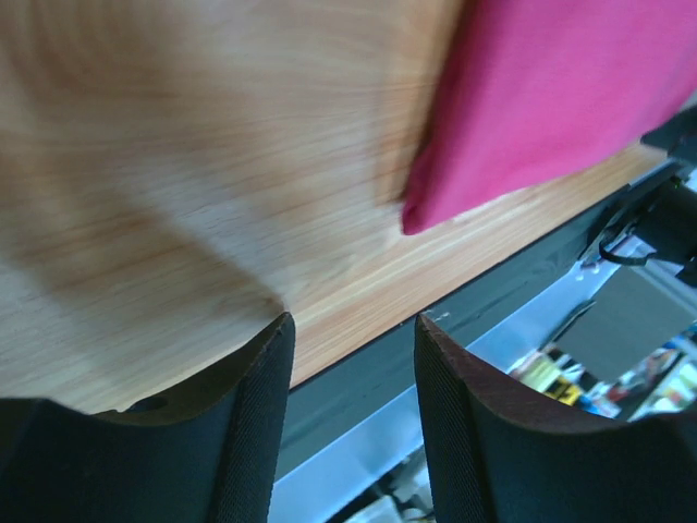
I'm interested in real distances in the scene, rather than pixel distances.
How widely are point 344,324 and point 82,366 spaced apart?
0.106m

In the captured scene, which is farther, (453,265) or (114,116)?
(453,265)

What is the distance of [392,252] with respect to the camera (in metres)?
0.169

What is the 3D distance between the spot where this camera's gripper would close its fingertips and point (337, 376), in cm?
8.6

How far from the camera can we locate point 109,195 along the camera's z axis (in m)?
0.078

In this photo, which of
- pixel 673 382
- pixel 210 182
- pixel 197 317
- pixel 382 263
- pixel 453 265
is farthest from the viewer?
pixel 673 382

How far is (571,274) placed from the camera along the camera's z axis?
18.17 inches

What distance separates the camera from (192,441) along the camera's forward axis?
0.057 meters

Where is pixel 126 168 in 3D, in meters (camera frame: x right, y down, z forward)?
(-0.042, -0.018, 0.077)

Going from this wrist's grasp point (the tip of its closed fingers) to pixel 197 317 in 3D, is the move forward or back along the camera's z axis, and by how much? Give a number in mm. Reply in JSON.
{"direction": "back", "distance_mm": 28}

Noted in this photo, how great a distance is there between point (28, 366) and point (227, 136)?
0.069 meters

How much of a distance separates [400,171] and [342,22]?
2.18 inches

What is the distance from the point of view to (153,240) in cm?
9.2

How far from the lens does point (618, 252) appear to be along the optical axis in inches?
17.41

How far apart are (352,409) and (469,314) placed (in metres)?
0.109

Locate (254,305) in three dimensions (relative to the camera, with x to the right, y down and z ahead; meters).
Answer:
(-0.032, 0.013, 0.134)

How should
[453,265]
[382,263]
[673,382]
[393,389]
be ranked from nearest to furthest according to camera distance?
1. [382,263]
2. [453,265]
3. [393,389]
4. [673,382]

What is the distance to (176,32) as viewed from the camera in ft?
0.218

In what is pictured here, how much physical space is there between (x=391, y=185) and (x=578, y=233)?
28.8 cm

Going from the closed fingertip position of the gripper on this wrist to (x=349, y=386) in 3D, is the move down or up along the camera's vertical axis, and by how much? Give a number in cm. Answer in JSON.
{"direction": "down", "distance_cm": 5.1}

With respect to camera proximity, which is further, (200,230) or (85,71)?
(200,230)

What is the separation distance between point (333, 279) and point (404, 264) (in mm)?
42

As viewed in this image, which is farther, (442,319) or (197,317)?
(442,319)

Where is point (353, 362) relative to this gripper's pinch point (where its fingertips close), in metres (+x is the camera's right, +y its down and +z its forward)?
(0.000, 0.032, 0.078)

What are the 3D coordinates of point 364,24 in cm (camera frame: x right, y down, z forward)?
(0.2, -4.9, 8.7)

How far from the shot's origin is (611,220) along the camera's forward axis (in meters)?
0.368

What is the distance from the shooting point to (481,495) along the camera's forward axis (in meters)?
0.068
